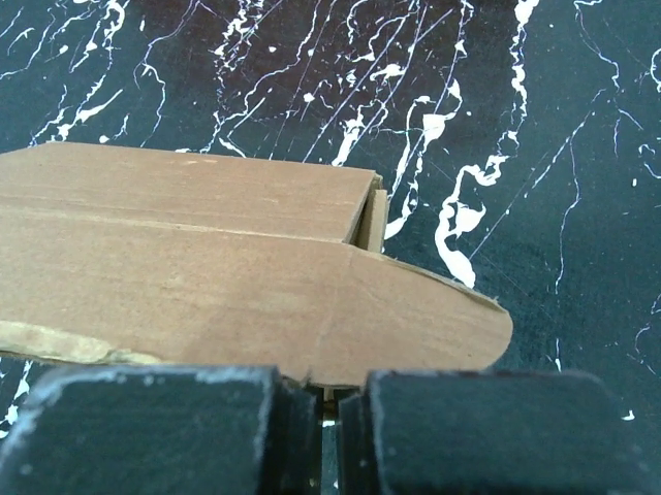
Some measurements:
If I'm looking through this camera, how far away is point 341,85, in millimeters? Maybe 256 mm.
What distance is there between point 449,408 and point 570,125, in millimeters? About 253 mm.
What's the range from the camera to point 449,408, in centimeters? The depth is 3.2 cm.
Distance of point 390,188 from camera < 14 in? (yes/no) yes
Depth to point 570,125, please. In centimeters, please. The camera is 23.3 cm from point 570,125.
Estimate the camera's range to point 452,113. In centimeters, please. Close to 24.2 cm.
